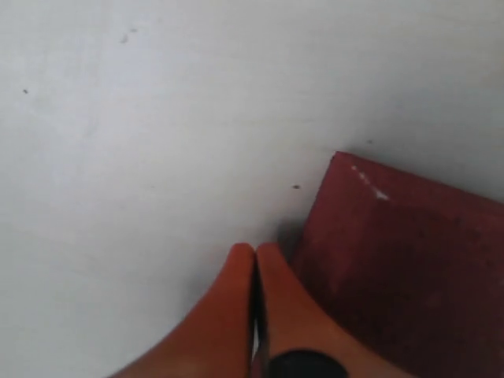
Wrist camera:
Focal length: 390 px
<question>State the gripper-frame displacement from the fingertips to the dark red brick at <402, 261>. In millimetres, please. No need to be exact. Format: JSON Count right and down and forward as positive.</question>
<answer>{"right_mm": 36, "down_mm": -16, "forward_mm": -17}</answer>
